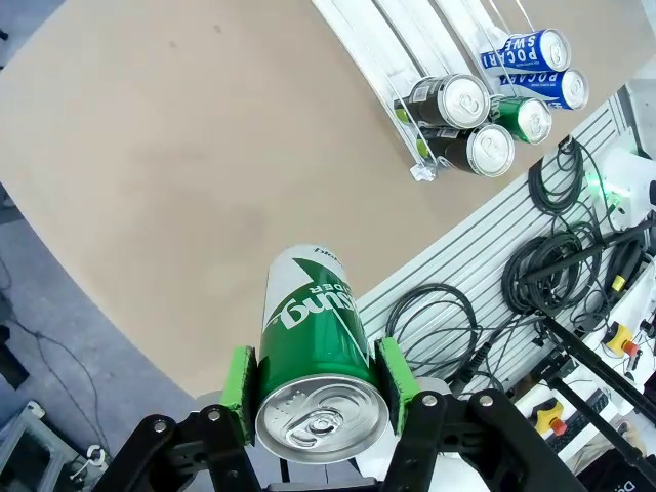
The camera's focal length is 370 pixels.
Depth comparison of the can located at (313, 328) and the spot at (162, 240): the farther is the spot at (162, 240).
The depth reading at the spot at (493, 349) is 80.5 centimeters.
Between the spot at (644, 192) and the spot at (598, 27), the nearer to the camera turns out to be the spot at (598, 27).
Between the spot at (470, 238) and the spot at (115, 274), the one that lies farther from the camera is the spot at (470, 238).
